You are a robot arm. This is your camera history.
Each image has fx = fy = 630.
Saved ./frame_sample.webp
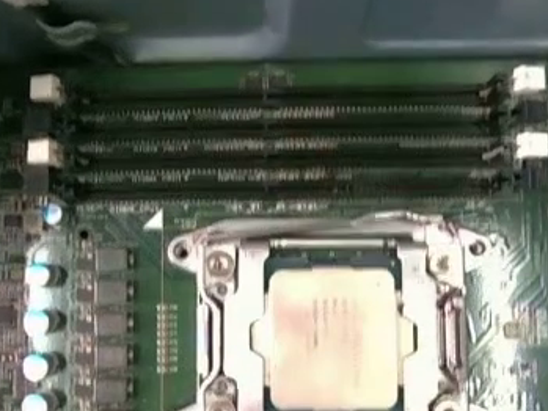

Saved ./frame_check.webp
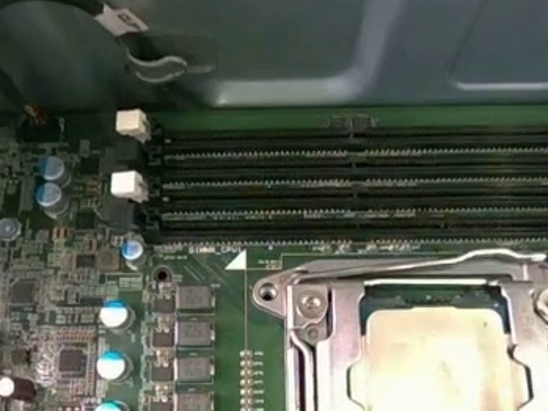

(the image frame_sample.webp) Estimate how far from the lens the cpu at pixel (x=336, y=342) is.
188 millimeters
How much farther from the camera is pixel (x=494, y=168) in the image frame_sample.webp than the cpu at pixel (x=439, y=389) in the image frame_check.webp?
32 millimeters
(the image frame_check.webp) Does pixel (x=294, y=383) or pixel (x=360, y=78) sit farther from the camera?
Pixel (x=360, y=78)
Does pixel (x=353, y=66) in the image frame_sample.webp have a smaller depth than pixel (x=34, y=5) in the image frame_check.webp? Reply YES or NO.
NO
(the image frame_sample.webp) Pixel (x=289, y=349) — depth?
188 millimeters
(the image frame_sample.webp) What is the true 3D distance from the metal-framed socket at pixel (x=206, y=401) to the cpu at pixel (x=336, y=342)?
44 millimeters
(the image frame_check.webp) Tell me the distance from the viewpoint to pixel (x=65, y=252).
190 millimeters
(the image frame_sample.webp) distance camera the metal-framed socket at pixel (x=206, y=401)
186 millimeters
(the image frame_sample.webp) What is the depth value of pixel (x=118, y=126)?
203 millimeters
